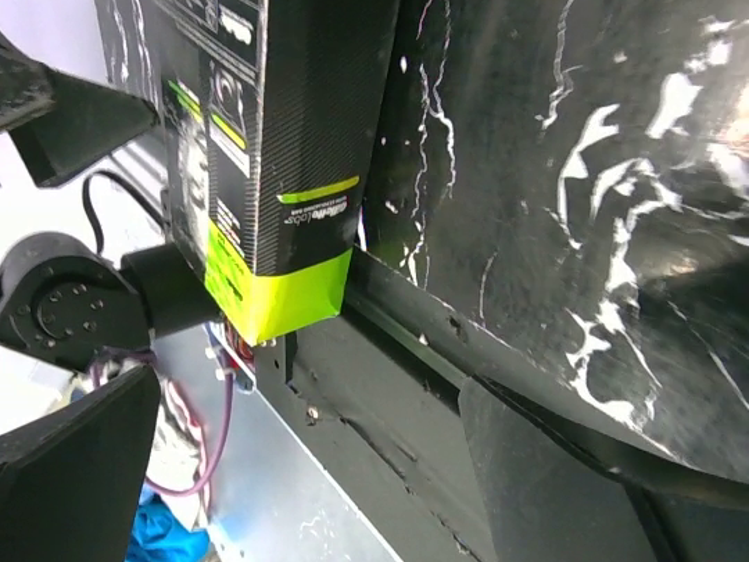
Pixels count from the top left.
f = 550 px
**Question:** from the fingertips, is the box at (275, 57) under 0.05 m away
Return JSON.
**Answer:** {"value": false}

